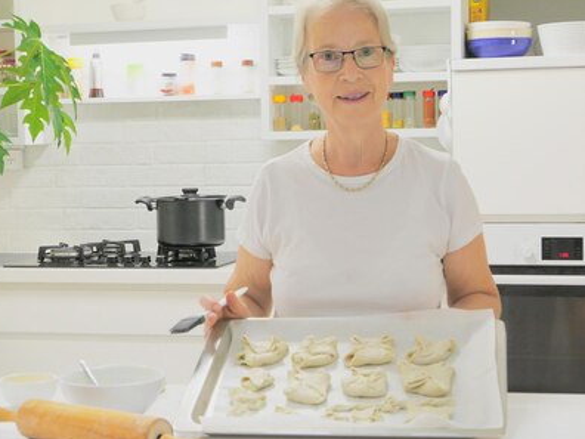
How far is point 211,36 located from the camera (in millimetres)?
4386

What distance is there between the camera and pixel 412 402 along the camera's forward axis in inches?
67.6

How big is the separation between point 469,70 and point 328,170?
1569 mm

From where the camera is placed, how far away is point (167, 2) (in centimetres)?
459

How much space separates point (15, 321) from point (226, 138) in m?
1.16

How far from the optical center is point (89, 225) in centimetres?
472

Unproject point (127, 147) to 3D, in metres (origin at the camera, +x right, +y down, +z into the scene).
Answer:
(-0.70, -0.31, 4.67)

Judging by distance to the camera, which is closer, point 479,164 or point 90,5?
point 479,164

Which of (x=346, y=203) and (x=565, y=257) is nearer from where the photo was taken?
(x=346, y=203)

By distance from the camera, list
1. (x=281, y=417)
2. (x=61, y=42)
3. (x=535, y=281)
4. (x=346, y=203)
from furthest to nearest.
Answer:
(x=61, y=42)
(x=535, y=281)
(x=346, y=203)
(x=281, y=417)

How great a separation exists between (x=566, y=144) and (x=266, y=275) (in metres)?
1.65

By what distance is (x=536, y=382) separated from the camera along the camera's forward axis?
12.4 ft

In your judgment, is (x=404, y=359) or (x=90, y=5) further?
(x=90, y=5)

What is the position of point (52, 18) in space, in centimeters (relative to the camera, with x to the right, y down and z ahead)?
(-102, -86, 468)

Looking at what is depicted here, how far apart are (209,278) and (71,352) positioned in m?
0.59

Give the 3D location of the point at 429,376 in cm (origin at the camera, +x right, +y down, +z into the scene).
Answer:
(21, 24, 175)

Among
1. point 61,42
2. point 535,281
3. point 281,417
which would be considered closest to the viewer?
point 281,417

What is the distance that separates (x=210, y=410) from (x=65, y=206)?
312cm

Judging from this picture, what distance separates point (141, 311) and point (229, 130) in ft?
3.22

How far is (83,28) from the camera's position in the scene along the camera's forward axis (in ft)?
14.3

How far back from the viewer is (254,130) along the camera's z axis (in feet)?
14.9

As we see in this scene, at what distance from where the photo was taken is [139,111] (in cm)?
465

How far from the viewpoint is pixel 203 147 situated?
461 cm
